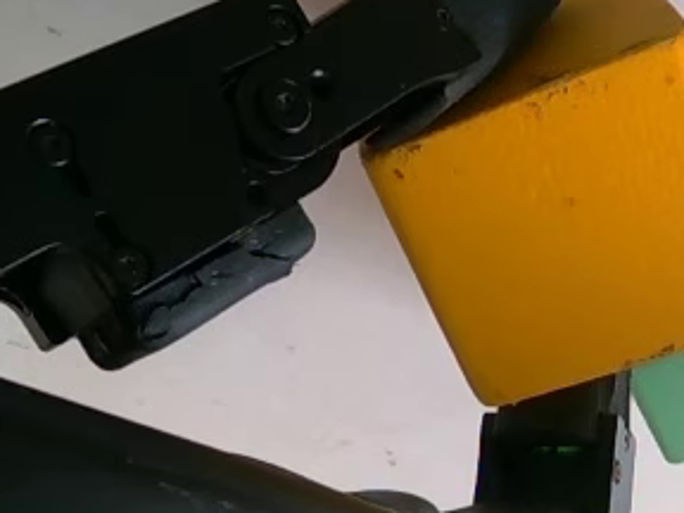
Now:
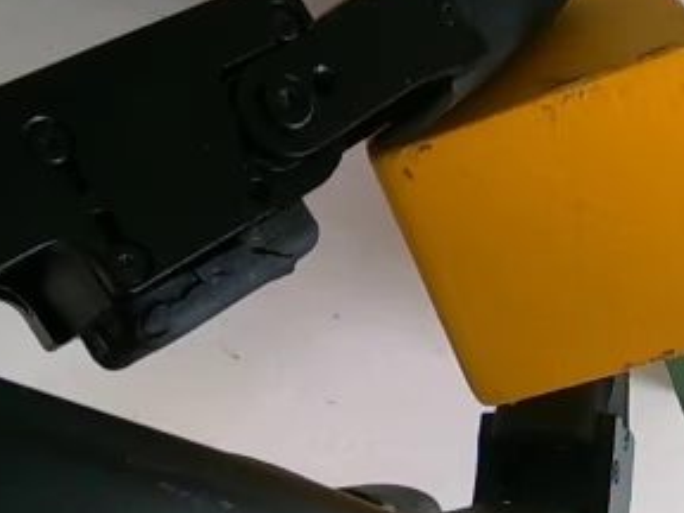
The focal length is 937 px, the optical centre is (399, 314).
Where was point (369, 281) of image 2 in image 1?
[328, 231]
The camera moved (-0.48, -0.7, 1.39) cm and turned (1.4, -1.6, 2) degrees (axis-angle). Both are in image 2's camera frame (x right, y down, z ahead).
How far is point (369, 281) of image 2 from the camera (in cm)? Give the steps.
Same point in image 1: (328, 231)
Lens distortion: small
Without the rotation = (328, 231) rotated by (-1.4, 1.6, -2) degrees = (352, 256)
Shift in y = 256 − 281 = -25 px
Pixels from centre = 256 − 314 = -58 px
Depth = (focal length × move down − pixels from centre × move ahead) ÷ shift = (937 × (-0.7) − (-58) × 1.39) ÷ (-25) = (-655.9 − (-80.62)) ÷ (-25) = -575.28 ÷ (-25) = 23.0 cm
